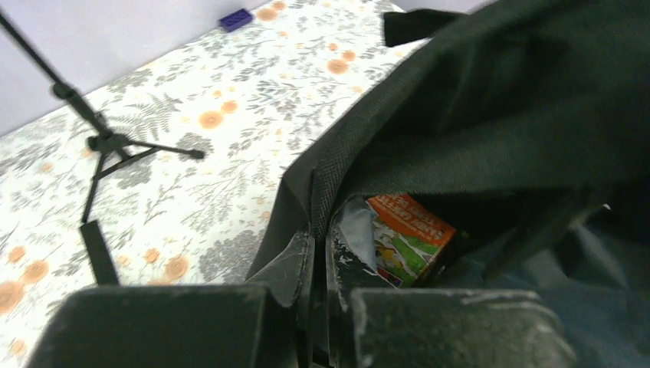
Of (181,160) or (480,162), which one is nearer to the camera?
(480,162)

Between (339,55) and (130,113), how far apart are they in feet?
1.305

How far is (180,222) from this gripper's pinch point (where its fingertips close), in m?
0.388

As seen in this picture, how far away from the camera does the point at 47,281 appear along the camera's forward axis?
0.423 meters

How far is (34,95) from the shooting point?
0.504m

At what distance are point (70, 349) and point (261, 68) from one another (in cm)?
64.7

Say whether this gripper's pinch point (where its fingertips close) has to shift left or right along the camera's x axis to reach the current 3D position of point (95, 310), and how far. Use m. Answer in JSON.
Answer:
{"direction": "left", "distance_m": 0.021}

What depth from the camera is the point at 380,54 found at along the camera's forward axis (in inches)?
26.35

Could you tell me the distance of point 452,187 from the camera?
0.124 meters

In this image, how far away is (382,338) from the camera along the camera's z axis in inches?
1.22

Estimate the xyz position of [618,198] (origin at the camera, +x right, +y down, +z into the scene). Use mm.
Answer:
(152, 6, 169)

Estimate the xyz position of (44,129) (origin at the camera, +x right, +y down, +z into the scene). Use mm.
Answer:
(-452, -94, 523)

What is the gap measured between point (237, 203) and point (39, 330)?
0.921 feet

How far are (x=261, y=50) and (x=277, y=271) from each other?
636 mm

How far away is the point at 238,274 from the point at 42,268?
0.835 feet

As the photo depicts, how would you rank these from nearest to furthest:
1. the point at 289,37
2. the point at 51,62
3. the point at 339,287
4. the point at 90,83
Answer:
the point at 339,287 → the point at 51,62 → the point at 90,83 → the point at 289,37

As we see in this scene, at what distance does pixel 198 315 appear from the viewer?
32mm

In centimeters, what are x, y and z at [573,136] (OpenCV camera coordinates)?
(10.0, -2.1, 13.2)

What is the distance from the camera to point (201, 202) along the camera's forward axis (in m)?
0.492

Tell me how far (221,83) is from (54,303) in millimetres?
414

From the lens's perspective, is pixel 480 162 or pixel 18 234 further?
pixel 18 234

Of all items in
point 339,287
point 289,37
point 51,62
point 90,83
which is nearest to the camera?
point 339,287

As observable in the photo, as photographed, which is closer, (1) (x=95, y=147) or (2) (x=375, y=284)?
(2) (x=375, y=284)

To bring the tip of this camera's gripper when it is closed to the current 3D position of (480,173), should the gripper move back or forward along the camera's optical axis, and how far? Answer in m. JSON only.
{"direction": "back", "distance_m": 0.022}

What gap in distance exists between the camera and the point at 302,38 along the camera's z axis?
669 mm

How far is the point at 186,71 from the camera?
604 millimetres

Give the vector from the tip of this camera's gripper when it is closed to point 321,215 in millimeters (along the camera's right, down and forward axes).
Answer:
(0, -9, -30)
